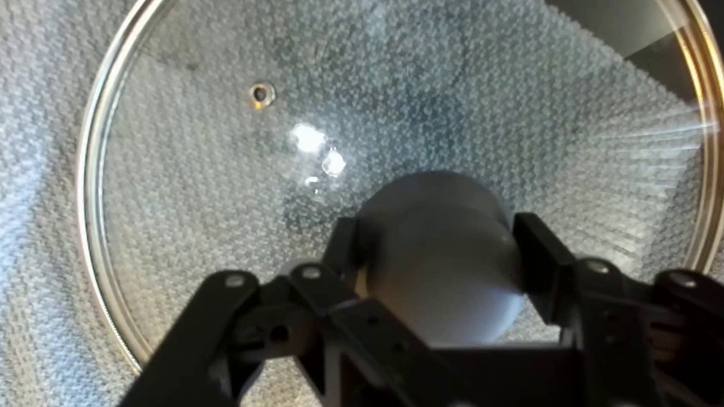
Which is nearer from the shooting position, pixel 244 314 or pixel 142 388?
pixel 142 388

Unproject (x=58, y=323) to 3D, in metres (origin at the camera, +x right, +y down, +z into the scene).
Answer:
(-0.130, 0.052, 0.199)

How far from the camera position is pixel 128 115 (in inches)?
7.02

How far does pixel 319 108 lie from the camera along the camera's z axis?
0.604 ft

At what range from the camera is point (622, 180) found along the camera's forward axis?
0.204 m

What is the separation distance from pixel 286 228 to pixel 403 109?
0.069 m

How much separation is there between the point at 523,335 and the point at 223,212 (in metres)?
0.149

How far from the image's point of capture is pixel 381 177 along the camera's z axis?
0.639 ft

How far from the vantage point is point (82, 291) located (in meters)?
0.198

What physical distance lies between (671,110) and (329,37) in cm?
14.4

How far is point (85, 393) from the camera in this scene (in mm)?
210

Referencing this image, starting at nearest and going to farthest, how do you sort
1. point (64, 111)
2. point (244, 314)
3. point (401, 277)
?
point (244, 314) < point (401, 277) < point (64, 111)

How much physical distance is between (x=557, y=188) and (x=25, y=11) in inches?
8.56

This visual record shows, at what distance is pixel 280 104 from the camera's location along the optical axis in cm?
18.2

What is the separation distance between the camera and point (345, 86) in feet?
0.600

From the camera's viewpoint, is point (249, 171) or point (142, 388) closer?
point (142, 388)

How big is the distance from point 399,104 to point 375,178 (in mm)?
32

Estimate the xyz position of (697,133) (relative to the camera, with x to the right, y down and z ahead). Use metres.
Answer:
(0.141, -0.030, 0.201)

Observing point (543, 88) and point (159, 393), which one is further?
point (543, 88)

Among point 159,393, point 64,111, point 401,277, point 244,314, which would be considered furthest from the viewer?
point 64,111

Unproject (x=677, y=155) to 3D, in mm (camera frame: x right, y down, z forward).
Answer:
(134, -21, 203)

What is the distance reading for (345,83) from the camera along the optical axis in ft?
0.599

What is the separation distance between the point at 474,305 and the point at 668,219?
0.124 meters
